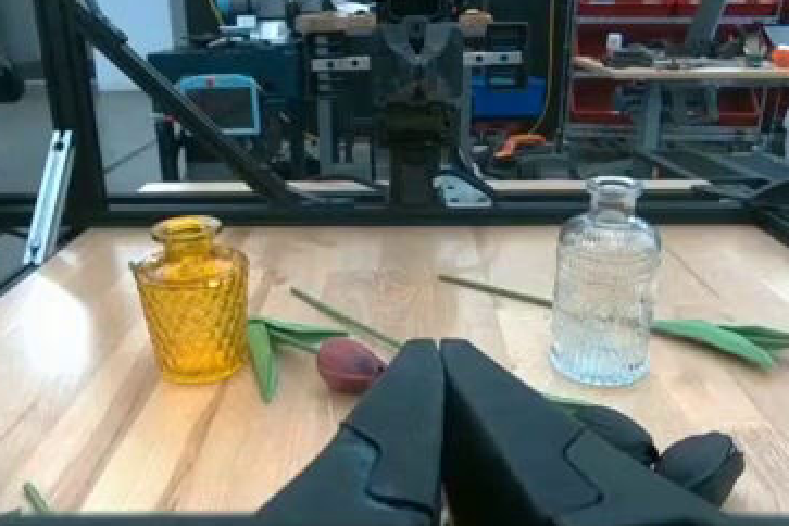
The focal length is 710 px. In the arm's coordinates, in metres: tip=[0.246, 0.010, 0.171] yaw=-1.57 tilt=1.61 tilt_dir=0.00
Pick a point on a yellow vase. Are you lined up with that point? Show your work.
Yellow vase: at (190, 277)
Going straight down, the gripper lands: below the picture
Offset right in the picture ≈ -0.129 m
Offset up in the picture ≈ 0.311 m
Picture right, in the arm's axes = (cos(yaw), sin(yaw)) = (cos(-1.57), sin(-1.57)) = (0.001, -1.000)
Picture up, in the arm's axes = (-sin(yaw), cos(yaw)) = (1.000, 0.001)
Move = offset right * picture right + offset up * picture up = -0.129 * (0.001, -1.000) + 0.311 * (1.000, 0.001) = (0.311, 0.129) m
Goal = tip + move = (0.246, 0.010) + (0.311, 0.129) = (0.557, 0.139) m
Distance to move = sqrt(0.311^2 + 0.129^2) = 0.337 m
Lined up (within 0.02 m)? 0.337 >= 0.02, so no
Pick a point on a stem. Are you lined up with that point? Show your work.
Stem: at (351, 320)
Going straight down, the gripper lands: below the picture
Offset right in the picture ≈ -0.035 m
Offset up in the picture ≈ 0.391 m
Picture right, in the arm's axes = (cos(yaw), sin(yaw)) = (cos(-1.57), sin(-1.57)) = (0.001, -1.000)
Picture up, in the arm's axes = (-sin(yaw), cos(yaw)) = (1.000, 0.001)
Move = offset right * picture right + offset up * picture up = -0.035 * (0.001, -1.000) + 0.391 * (1.000, 0.001) = (0.391, 0.035) m
Goal = tip + move = (0.246, 0.010) + (0.391, 0.035) = (0.637, 0.045) m
Distance to move = sqrt(0.391^2 + 0.035^2) = 0.393 m
Lined up (within 0.02 m)? 0.393 >= 0.02, so no
